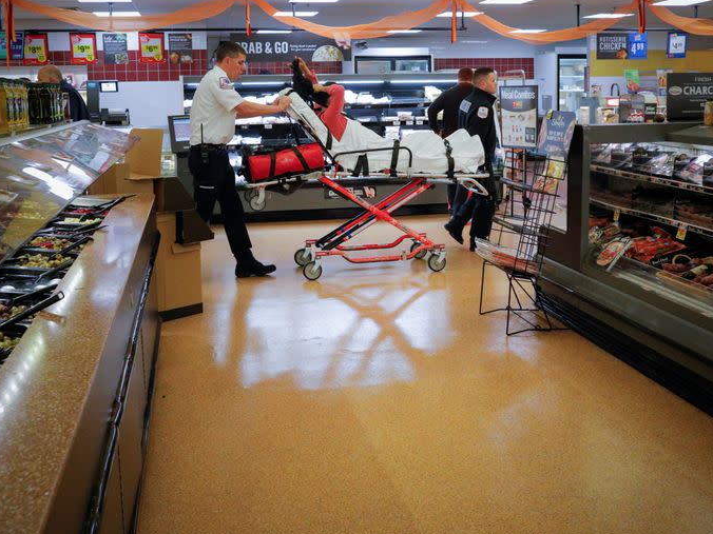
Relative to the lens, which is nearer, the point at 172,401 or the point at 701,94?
the point at 172,401

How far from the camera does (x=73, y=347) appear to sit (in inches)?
86.9

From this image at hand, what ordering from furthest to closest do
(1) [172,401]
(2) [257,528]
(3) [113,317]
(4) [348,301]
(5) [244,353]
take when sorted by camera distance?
1. (4) [348,301]
2. (5) [244,353]
3. (1) [172,401]
4. (2) [257,528]
5. (3) [113,317]

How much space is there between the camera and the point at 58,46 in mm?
15046

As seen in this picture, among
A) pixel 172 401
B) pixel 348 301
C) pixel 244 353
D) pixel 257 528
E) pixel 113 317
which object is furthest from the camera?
pixel 348 301

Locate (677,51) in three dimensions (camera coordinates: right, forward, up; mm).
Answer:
(5547, 14155, 3735)

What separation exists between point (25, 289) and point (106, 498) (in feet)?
3.59

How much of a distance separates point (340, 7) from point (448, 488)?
10771 mm

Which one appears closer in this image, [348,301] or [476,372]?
[476,372]

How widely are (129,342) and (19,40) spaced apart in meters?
11.8

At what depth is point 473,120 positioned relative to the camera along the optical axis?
7.74 metres

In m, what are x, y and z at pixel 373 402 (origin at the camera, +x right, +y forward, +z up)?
(0.09, 4.22, -0.70)

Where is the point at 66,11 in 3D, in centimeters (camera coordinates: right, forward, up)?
(-347, 1003, 308)

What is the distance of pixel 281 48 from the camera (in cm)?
1178

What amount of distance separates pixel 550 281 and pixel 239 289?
2.54 meters

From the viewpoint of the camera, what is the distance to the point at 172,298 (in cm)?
574

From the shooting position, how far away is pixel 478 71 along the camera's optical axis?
7838 mm

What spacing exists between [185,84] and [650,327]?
7940 mm

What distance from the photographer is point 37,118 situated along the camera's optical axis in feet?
17.4

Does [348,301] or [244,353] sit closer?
[244,353]

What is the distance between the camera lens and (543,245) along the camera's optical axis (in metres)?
5.37

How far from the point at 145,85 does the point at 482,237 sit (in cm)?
850

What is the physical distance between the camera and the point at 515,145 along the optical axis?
568 cm
